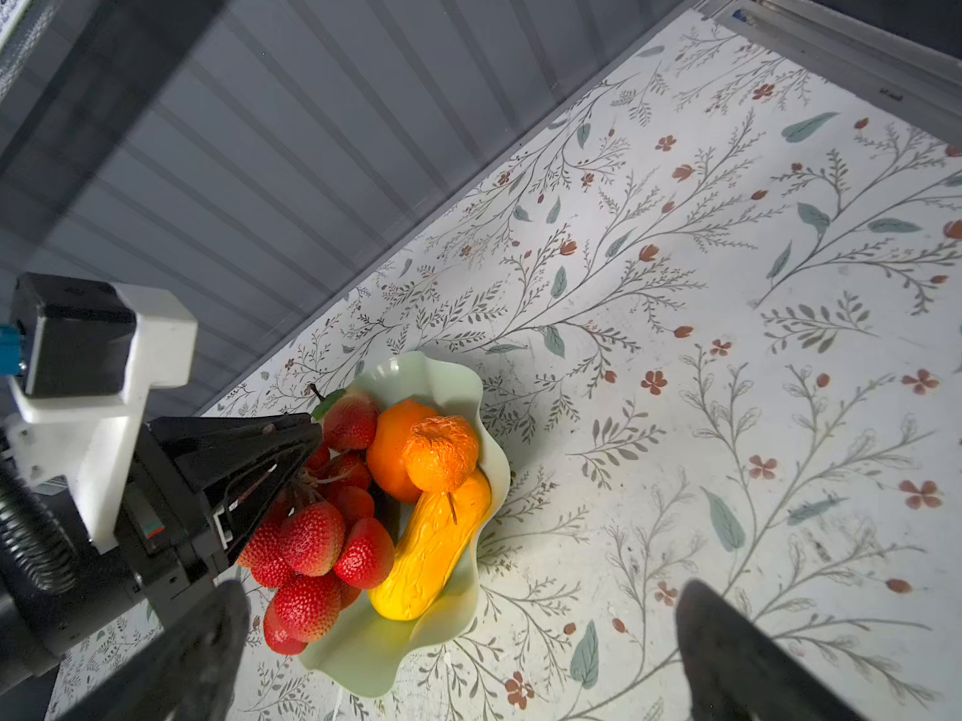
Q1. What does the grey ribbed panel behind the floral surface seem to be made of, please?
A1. Metal or hard plastic

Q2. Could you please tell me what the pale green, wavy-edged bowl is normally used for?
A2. It is normally used for holding or serving food.

Q3. Hey, how wide's the small tangerine seen at column 443, row 450 (mm)? Answer in JSON.
A3. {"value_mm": 50}

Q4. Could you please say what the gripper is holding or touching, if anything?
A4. A bunch of strawberry-like red fruits

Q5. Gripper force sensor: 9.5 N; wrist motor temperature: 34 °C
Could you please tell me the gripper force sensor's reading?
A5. 9.5 N

